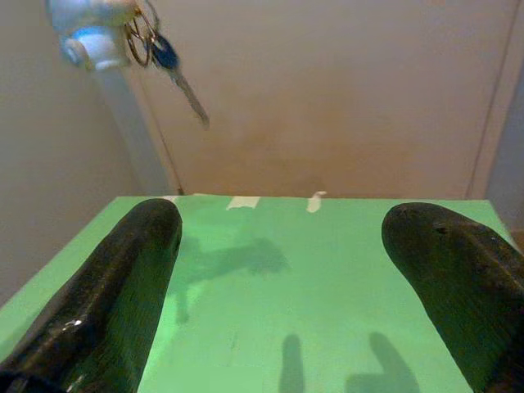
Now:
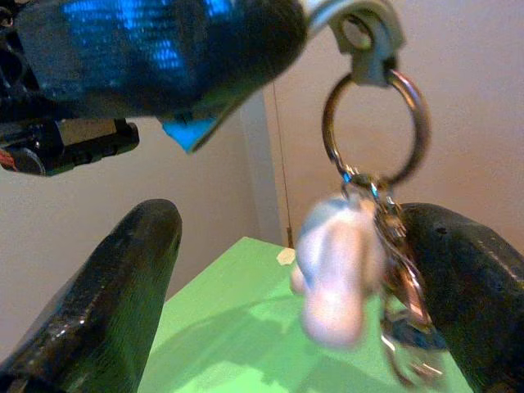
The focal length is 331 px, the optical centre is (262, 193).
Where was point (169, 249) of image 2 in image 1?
on the gripper
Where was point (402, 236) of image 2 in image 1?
moved
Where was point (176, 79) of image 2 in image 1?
moved
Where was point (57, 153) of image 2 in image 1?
moved
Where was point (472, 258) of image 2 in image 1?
on the gripper
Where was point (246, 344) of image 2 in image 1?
hidden
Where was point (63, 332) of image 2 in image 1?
on the gripper
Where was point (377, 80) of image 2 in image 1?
moved
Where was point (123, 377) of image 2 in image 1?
on the gripper
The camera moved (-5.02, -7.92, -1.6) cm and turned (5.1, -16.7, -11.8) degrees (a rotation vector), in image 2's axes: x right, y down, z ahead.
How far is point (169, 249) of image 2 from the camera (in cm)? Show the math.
In image 1: it moves with the camera, so can't triangulate
Depth ≈ 8.6 cm
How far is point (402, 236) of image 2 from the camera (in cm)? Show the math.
In image 1: it moved, so can't triangulate
Depth ≈ 8.7 cm
